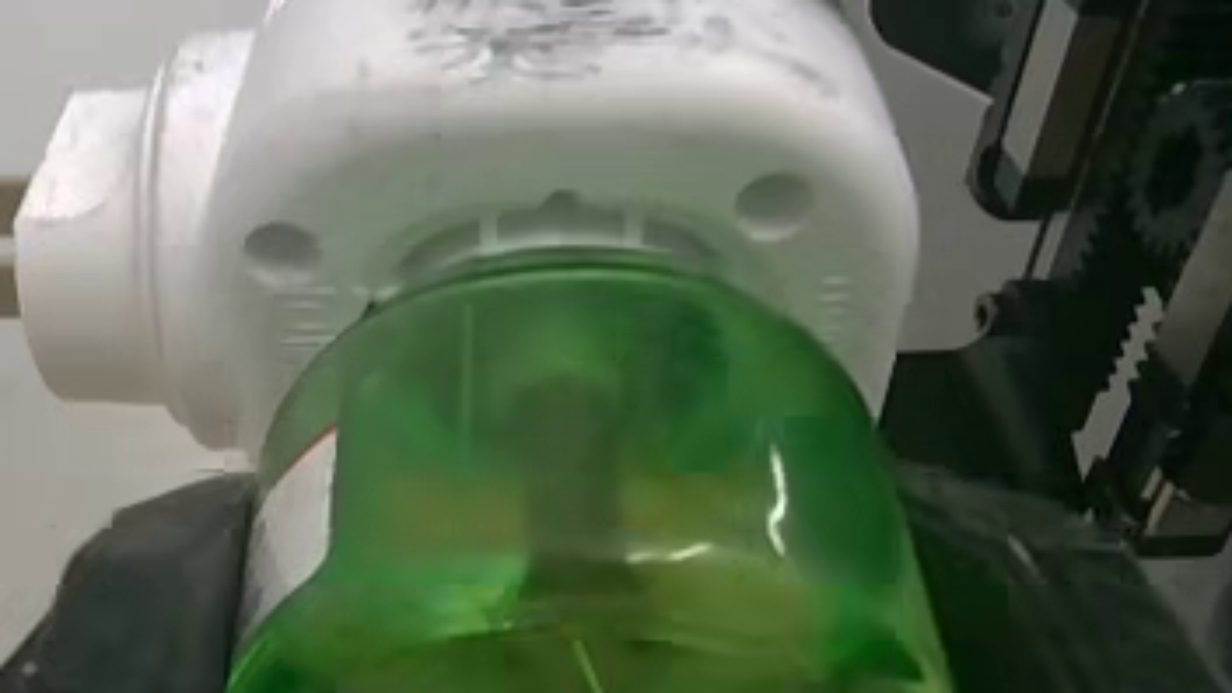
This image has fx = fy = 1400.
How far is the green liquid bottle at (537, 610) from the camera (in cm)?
7.2
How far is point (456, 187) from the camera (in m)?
0.085
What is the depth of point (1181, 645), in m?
0.069
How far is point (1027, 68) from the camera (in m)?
0.113
